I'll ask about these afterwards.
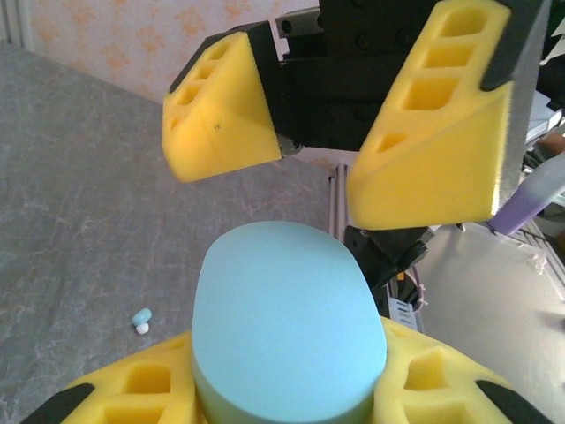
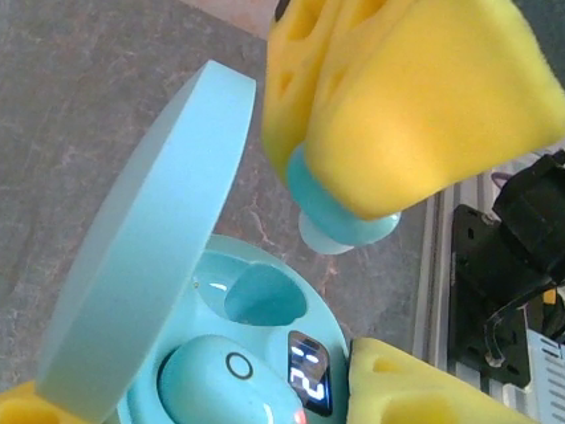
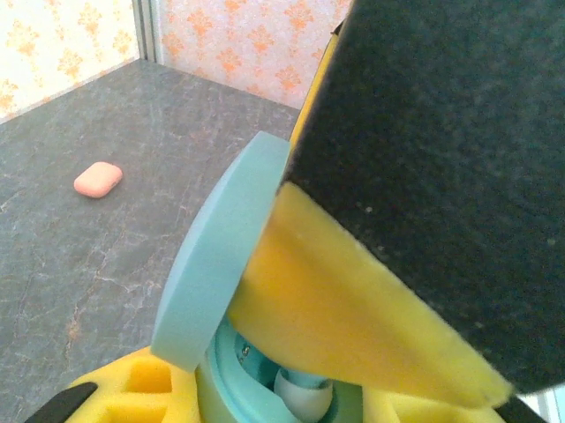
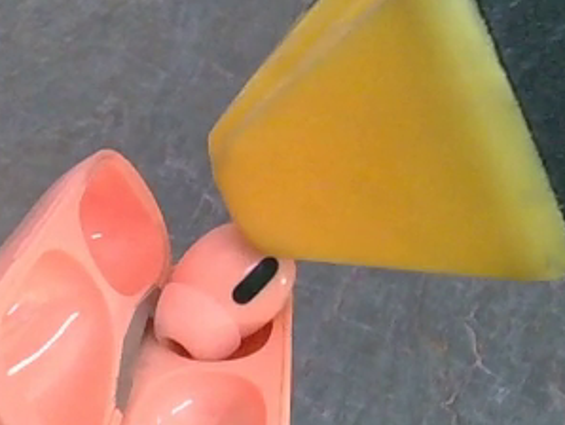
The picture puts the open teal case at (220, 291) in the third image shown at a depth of 4.7 centimetres.
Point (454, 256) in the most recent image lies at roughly 8.1 centimetres from the camera.
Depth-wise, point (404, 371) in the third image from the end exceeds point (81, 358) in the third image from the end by 2.1 centimetres.
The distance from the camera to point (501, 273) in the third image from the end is 48.9 centimetres.
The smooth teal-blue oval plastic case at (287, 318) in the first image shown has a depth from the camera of 7.0 centimetres.
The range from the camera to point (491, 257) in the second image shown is 49.6 centimetres.
